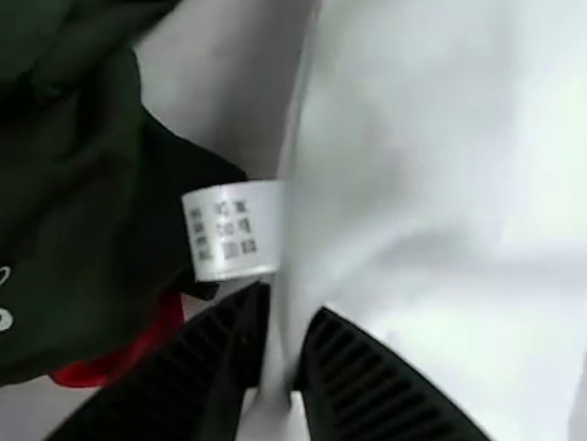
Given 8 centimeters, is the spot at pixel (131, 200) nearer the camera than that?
No
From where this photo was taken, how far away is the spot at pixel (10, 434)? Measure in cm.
23.8 centimeters from the camera.
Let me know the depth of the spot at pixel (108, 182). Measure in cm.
Close to 16.2 centimeters.
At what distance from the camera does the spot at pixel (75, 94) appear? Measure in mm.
It's roughly 162 millimeters from the lens.
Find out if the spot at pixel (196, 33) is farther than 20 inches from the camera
No
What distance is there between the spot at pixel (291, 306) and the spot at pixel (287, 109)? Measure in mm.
78 millimeters or so.
